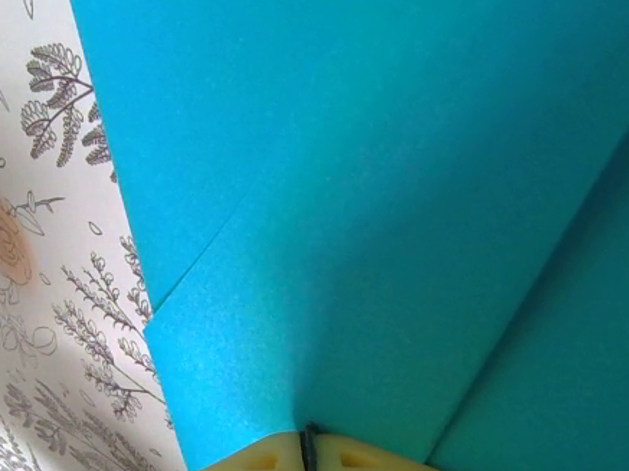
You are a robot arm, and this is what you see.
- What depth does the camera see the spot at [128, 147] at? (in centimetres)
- roughly 9.2 cm
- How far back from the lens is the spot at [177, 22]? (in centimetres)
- roughly 7.4 cm
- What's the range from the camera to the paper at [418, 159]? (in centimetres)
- roughly 6.1 cm
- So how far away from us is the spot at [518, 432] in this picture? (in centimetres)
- roughly 6.6 cm
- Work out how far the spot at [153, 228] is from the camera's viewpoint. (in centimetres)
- roughly 9.6 cm
